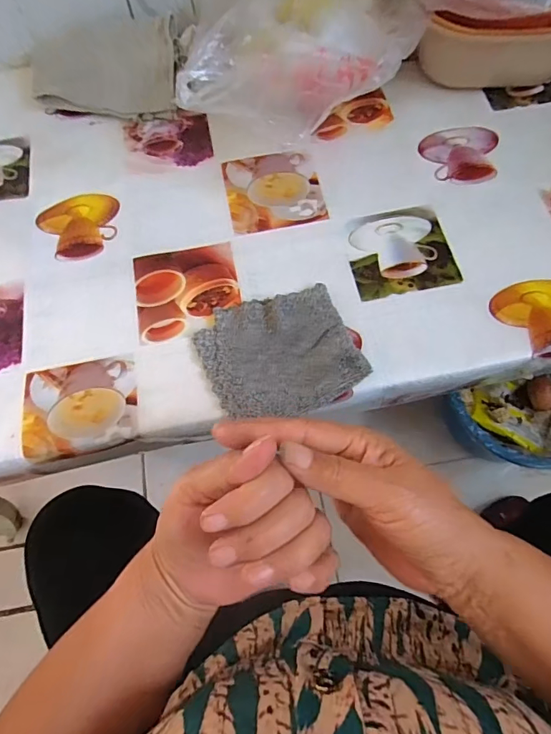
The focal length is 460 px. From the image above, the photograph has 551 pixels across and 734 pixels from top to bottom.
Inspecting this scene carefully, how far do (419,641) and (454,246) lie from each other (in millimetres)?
343

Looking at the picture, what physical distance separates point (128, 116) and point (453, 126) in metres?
0.371

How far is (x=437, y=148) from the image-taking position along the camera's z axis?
48.7 centimetres

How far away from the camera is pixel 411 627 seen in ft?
1.149

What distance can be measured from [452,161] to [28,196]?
46.3 centimetres

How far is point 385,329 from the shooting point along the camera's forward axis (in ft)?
1.340

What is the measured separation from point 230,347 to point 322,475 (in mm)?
189

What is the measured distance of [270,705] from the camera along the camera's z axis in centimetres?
22.9

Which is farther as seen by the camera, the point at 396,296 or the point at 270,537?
the point at 396,296

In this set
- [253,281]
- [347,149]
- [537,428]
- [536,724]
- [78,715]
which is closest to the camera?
[536,724]

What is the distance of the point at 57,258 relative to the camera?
1.509 ft

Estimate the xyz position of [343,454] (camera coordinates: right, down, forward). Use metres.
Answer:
(0.038, 0.049, 0.257)

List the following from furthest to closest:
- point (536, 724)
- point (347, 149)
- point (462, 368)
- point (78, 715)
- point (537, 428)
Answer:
point (537, 428), point (347, 149), point (462, 368), point (78, 715), point (536, 724)

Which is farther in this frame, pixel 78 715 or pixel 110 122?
pixel 110 122

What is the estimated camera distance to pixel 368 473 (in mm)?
237

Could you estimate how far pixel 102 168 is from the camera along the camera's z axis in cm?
50.4

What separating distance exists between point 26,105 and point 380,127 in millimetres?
420

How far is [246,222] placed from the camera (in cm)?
46.5

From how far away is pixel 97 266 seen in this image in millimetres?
458

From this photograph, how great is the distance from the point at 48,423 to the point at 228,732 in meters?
0.275

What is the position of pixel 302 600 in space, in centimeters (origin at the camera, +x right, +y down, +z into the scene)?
(2.3, 19.5, 38.6)

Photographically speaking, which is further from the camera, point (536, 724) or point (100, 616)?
point (100, 616)

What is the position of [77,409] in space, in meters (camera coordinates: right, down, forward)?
(-0.171, 0.037, 0.397)
